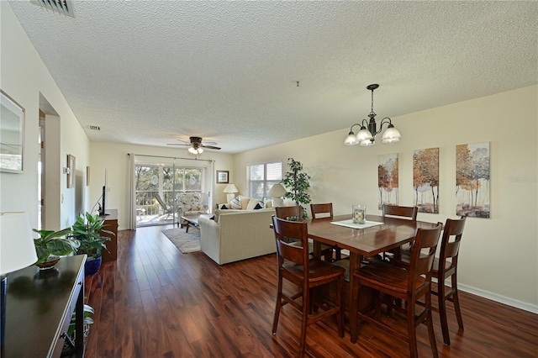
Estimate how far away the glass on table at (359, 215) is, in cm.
240.4
